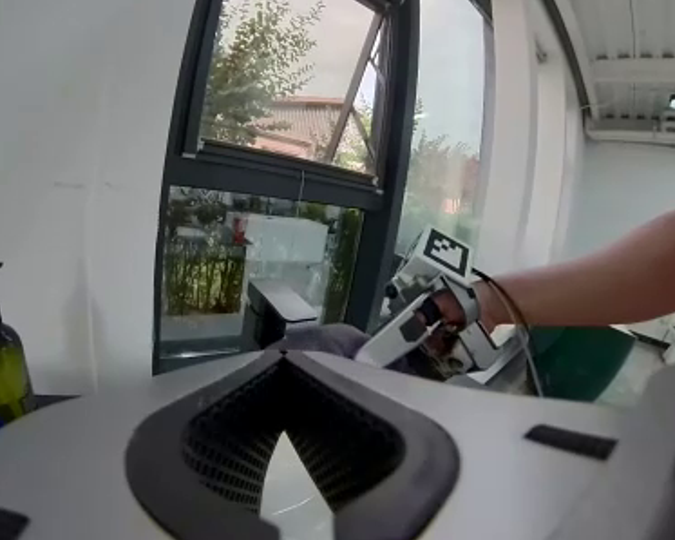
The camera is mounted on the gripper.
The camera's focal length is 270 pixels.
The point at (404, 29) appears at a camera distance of 31.7 in.
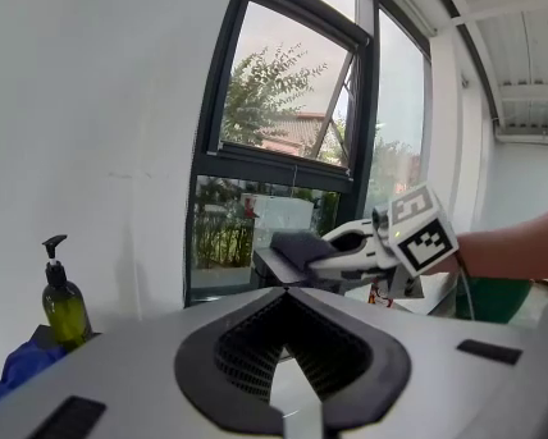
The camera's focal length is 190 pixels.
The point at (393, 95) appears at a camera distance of 41.7 in.
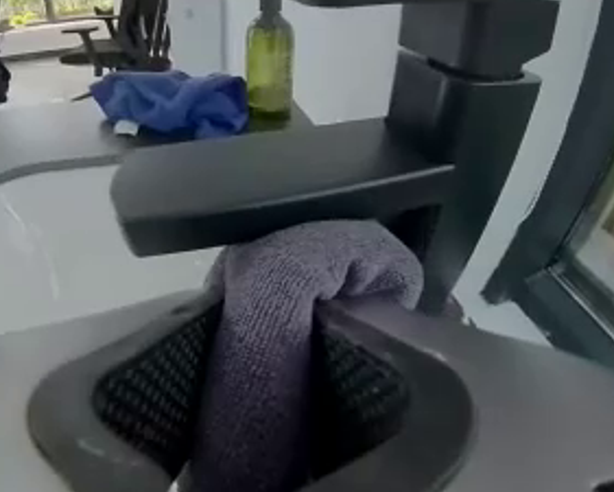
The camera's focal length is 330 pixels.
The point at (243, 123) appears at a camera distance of 14.4 in.
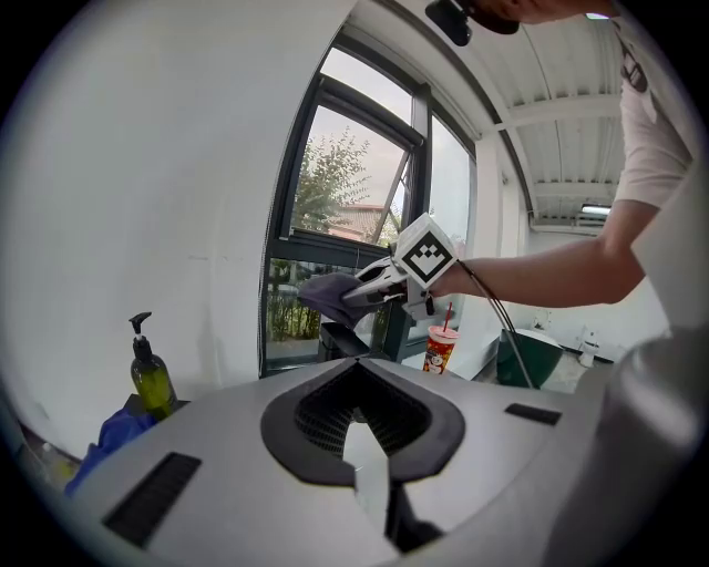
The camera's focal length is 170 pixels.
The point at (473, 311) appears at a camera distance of 50.5 in.
